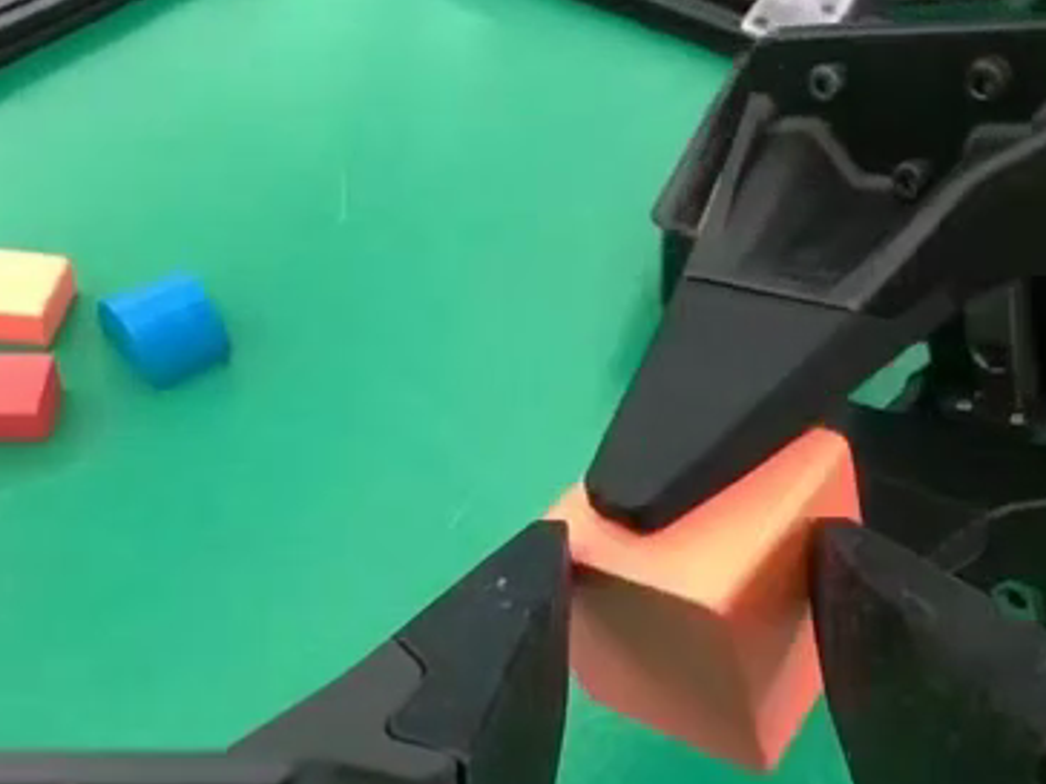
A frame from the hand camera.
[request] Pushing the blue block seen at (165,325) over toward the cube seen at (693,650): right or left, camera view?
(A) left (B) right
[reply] B
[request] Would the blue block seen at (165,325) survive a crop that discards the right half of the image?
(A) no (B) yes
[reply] B
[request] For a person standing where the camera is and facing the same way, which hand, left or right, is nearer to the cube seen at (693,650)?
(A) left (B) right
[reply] B
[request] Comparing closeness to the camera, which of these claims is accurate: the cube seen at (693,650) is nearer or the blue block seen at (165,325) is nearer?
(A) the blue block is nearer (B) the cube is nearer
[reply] B
